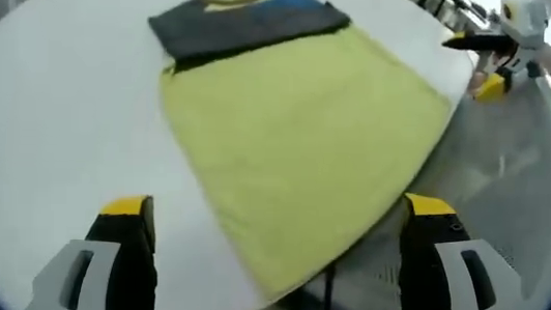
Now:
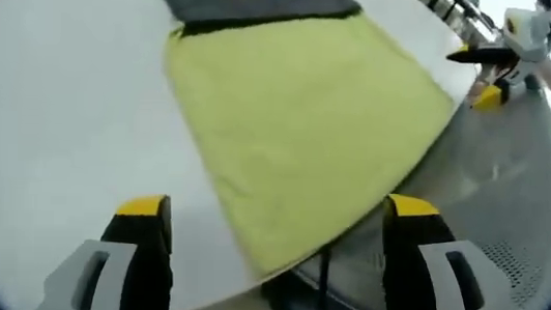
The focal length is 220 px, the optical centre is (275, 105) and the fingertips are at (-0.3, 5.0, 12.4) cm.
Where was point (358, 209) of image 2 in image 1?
[359, 228]
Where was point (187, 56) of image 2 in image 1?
[182, 92]
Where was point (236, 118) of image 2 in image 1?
[233, 151]
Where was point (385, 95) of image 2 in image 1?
[380, 109]
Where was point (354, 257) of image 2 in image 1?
[358, 273]
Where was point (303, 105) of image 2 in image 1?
[299, 130]
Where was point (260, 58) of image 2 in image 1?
[253, 87]
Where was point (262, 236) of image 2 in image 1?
[266, 262]
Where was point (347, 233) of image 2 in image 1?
[349, 251]
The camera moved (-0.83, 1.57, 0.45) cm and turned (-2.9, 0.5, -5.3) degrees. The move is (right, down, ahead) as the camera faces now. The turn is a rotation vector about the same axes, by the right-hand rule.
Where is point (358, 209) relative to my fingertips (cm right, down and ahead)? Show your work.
Match in image 1: (359, 228)
Lens distortion: large, but it mostly cancels out here
Without the rotation = (359, 228) rotated by (2.9, -0.5, 5.3) degrees = (344, 220)
Disparity in x = 344 - 358 = -14 px
Pixels from centre = 344 - 275 = 69 px
Depth = (focal length × move right - pixels from centre × move ahead) / disparity = (220 × (-0.83) - 69 × 0.45) / (-14) = (-182.6 - 31.05) / (-14) = -213.65 / (-14) = 15.3 cm
Right of the camera ≈ 6.7 cm
Down from the camera ≈ 8.4 cm
Offset = (right, down, depth) - fingertips = (6.7, 8.4, 15.3) - (-0.3, 5.0, 12.4) = (7.0, 3.4, 2.9) cm
Would closing now pinch that exact spot? no
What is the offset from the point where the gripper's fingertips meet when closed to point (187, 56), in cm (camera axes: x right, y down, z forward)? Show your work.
Match in image 1: (182, 92)
Lens distortion: too large to triangulate
Depth by eye ≈ 20.7 cm
Right of the camera ≈ -8.8 cm
Down from the camera ≈ -5.0 cm
Offset = (right, down, depth) - fingertips = (-8.8, -5.0, 20.7) - (-0.3, 5.0, 12.4) = (-8.5, -10.0, 8.3) cm
Would closing now pinch that exact spot? no
